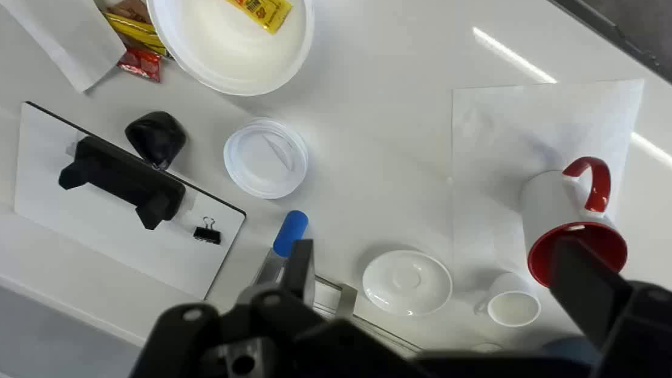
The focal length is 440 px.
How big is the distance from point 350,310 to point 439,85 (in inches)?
13.42

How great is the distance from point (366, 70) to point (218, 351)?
0.399 m

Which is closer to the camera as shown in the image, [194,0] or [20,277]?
[194,0]

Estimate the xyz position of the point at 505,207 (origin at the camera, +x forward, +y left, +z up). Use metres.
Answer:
(0.523, -0.203, -0.022)

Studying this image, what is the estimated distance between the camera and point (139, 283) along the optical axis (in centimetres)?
71.1

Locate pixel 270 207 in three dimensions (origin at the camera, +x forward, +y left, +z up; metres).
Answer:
(0.589, 0.086, -0.025)

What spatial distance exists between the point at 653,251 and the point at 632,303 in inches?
20.18

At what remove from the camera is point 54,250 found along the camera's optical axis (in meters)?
0.692

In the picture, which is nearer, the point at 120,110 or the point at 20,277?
the point at 120,110

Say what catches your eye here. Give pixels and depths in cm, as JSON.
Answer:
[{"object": "white board", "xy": [162, 250], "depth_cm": 66.6}, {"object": "binder clip", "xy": [207, 233], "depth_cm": 62.8}, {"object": "shallow white bowl", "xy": [228, 50], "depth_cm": 47.1}, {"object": "small cup", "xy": [513, 303], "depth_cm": 56.9}, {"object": "yellow packet", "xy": [252, 3], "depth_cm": 44.7}, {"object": "saucer", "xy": [408, 282], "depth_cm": 61.1}]

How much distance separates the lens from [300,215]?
57.3 cm

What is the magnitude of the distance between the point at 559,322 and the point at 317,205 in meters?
0.375

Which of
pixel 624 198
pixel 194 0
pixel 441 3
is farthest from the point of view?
pixel 624 198

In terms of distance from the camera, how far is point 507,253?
1.832ft

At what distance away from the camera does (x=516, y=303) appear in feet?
1.862

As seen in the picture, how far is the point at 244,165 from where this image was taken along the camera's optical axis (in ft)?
1.769

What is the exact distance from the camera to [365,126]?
19.71 inches

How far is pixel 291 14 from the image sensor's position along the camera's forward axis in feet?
1.468
